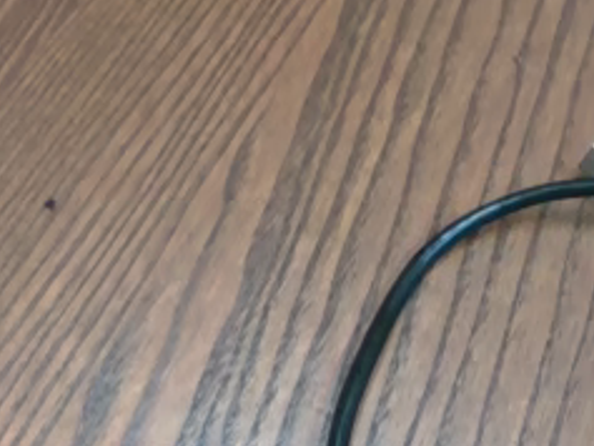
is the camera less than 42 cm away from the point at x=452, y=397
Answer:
yep
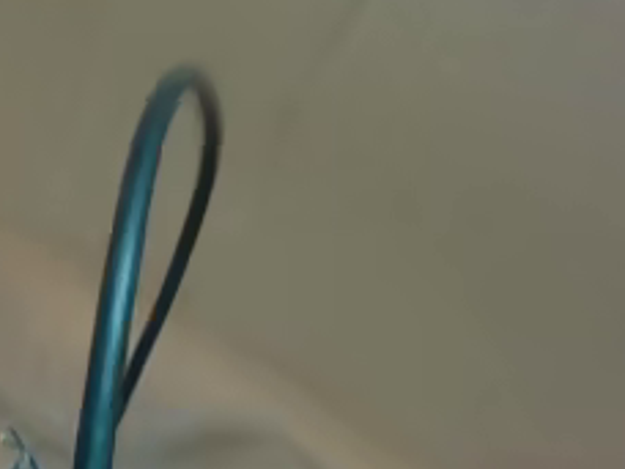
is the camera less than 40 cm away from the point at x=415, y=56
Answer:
nope
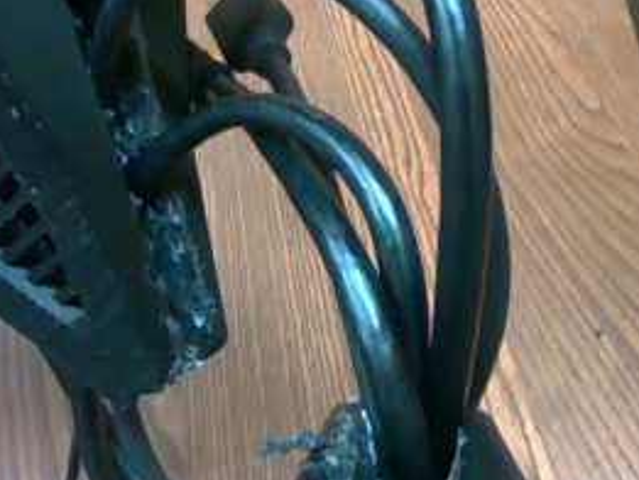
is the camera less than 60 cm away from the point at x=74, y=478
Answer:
yep
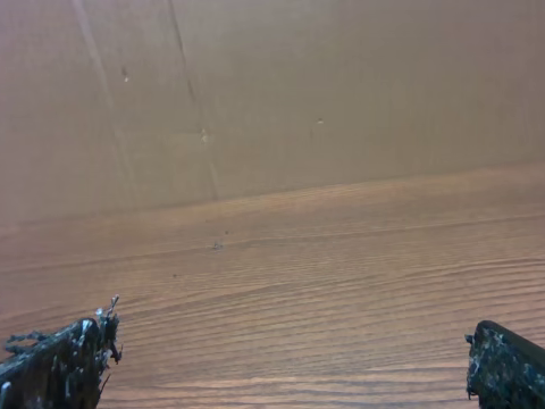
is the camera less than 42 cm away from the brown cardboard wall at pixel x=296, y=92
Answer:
nope
